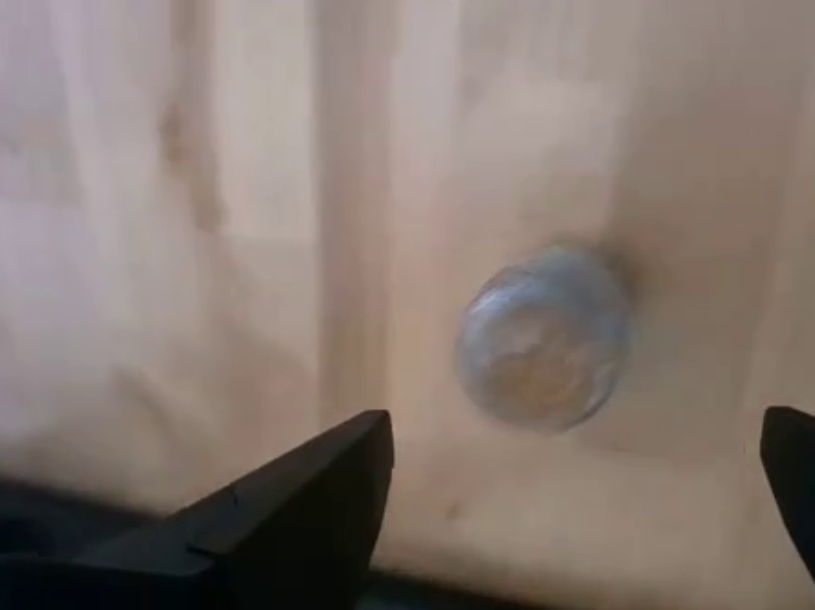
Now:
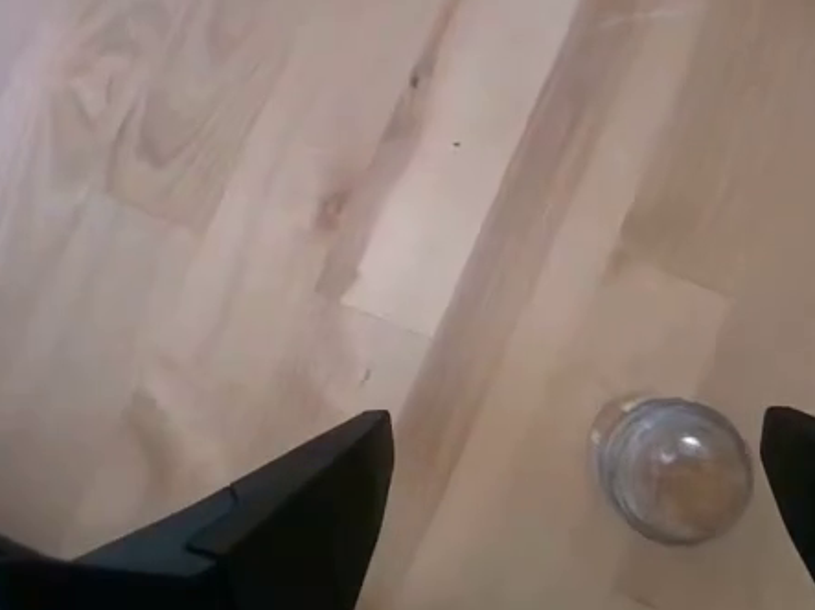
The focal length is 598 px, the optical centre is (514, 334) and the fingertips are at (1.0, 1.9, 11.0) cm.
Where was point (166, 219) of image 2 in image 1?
[49, 200]
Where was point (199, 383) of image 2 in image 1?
[151, 342]
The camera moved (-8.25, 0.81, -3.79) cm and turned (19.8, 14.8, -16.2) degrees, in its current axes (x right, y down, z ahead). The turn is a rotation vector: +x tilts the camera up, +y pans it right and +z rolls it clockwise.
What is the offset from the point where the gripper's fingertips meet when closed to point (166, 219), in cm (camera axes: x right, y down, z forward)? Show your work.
Match in image 1: (49, 200)
Lens distortion: small
Without the rotation = (49, 200) rotated by (-19.8, -14.8, 16.2) degrees = (-177, 226)
Parallax in x = -177 − 166 = -343 px
Pixels from centre = -177 − 514 = -691 px
Depth = (focal length × move right − pixels from centre × move ahead) / parallax = (598 × (-8.25) − (-691) × (-3.79)) / (-343) = (-4933.5 − 2618.89) / (-343) = -7552.39 / (-343) = 22.0 cm
Right of the camera ≈ -13.0 cm
Down from the camera ≈ -4.3 cm
From the fingertips = (right, down, depth) − fingertips = (-13.0, -4.3, 22.0) − (1.0, 1.9, 11.0) = (-14.0, -6.2, 11.0) cm
Between the fingers? no
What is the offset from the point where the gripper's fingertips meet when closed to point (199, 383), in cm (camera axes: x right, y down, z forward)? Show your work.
Match in image 1: (151, 342)
Lens distortion: small
Without the rotation = (151, 342) rotated by (-19.8, -14.8, 16.2) degrees = (-144, 423)
Parallax in x = -144 − 199 = -343 px
Pixels from centre = -144 − 514 = -658 px
Depth = (focal length × move right − pixels from centre × move ahead) / parallax = (598 × (-8.25) − (-658) × (-3.79)) / (-343) = (-4933.5 − 2493.82) / (-343) = -7427.32 / (-343) = 21.7 cm
Right of the camera = (x − centre x) × depth / focal length = (199 − 514) × 21.7 / 598 = -11.4 cm
Down from the camera = (y − centre y) × depth / focal length = (383 − 334) × 21.7 / 598 = 1.8 cm
From the fingertips = (right, down, depth) − fingertips = (-11.4, 1.8, 21.7) − (1.0, 1.9, 11.0) = (-12.4, -0.1, 10.7) cm
Between the fingers? no
